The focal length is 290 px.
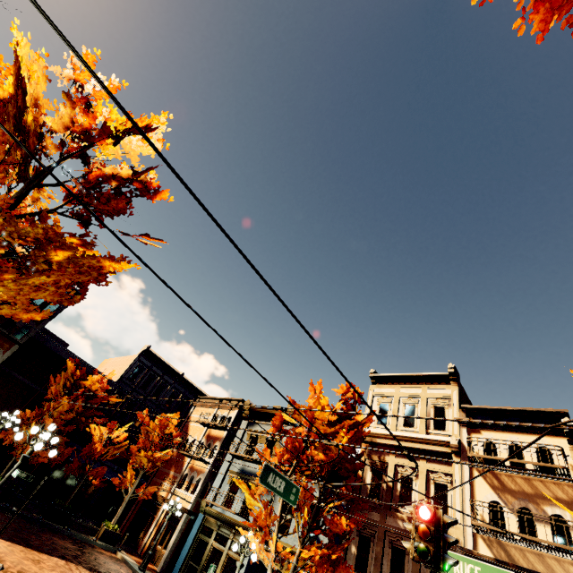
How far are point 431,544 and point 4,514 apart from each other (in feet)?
68.1

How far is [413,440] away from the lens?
15.3 meters

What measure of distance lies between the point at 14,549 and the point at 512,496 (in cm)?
2019

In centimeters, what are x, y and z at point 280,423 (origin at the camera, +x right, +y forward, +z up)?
(-28, 1389, -666)

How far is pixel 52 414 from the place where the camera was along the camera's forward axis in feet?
57.0

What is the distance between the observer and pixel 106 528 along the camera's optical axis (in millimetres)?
18266

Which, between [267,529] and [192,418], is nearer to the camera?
[267,529]

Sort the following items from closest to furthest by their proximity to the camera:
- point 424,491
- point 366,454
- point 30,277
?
point 30,277 < point 424,491 < point 366,454

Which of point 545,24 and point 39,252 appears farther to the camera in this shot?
point 39,252

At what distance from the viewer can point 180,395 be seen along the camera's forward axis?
1284 inches

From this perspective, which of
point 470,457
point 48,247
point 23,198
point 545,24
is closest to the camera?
point 545,24

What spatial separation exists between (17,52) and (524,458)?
19.7m

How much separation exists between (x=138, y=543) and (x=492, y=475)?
2463cm

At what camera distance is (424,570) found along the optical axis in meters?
11.8

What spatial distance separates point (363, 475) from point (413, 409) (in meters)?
4.65

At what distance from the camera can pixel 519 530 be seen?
36.8 feet

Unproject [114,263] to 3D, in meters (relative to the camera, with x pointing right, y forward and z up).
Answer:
(-3.98, 6.61, 0.53)

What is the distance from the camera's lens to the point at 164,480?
24.6 m

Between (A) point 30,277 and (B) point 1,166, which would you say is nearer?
(B) point 1,166

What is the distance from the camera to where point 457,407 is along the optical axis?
1537 centimetres

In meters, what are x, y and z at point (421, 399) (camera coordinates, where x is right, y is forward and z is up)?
(7.89, 16.78, -6.63)

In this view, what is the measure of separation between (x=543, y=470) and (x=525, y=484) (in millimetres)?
1011

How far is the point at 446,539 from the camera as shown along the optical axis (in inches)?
201
